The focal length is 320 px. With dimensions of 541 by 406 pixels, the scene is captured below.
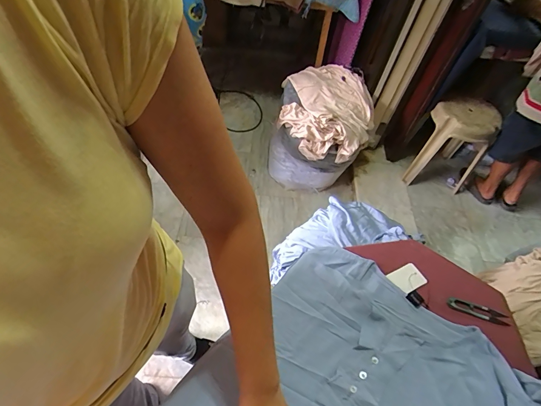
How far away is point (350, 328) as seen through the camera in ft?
1.828

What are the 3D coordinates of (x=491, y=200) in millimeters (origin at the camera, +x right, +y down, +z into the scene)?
(1204, -17, 1783)

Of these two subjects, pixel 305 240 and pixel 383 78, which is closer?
pixel 305 240

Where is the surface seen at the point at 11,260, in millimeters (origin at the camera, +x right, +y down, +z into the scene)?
(-161, 36, 200)

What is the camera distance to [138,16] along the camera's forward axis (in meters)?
0.210

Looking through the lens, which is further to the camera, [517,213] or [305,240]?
[517,213]

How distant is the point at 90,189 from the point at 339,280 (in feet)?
1.593

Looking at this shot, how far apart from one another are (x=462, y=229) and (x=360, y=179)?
1.877 ft

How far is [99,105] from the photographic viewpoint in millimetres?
220

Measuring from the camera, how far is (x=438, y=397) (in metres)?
0.502

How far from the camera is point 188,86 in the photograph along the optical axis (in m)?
0.260

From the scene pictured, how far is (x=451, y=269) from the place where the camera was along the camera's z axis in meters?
0.631

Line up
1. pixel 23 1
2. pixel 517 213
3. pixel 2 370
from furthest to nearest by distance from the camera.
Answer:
1. pixel 517 213
2. pixel 2 370
3. pixel 23 1

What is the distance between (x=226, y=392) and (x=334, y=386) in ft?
0.538

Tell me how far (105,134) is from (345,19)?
1712mm

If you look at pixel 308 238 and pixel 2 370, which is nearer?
pixel 2 370

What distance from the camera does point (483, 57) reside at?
1.401 metres

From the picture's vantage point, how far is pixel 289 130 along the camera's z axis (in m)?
1.530

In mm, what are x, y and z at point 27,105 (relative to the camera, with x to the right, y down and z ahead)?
(-139, -56, 183)

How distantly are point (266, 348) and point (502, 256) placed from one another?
1641 millimetres

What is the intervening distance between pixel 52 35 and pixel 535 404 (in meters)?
0.674

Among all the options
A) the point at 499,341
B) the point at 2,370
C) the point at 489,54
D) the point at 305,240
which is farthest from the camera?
the point at 489,54

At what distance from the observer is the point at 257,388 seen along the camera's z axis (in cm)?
39.8
